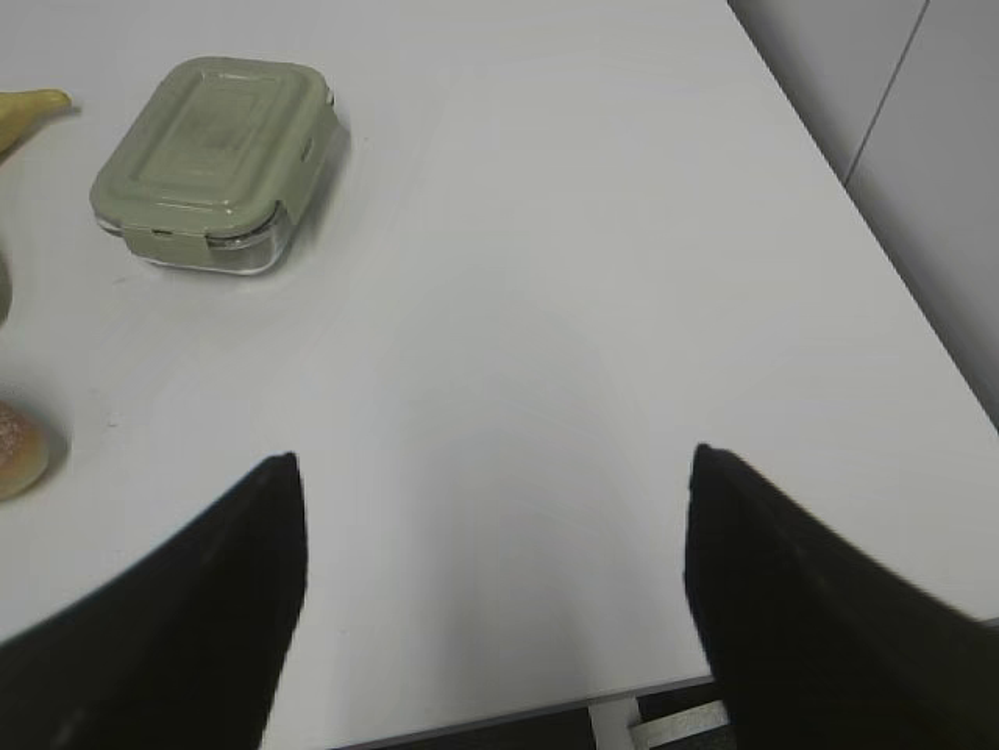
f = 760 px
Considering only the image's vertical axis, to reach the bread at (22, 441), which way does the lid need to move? down
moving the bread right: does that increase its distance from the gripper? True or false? false
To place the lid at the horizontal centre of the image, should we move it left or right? right
